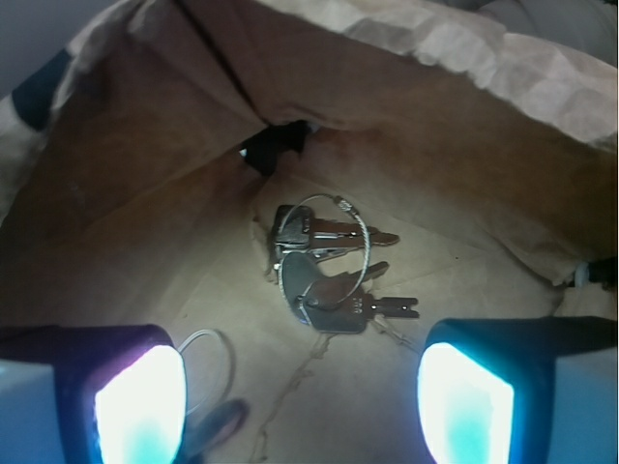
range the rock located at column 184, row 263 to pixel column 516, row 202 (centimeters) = Not in this picture.
paper bag position in the image = column 436, row 156
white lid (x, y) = No white lid in view.
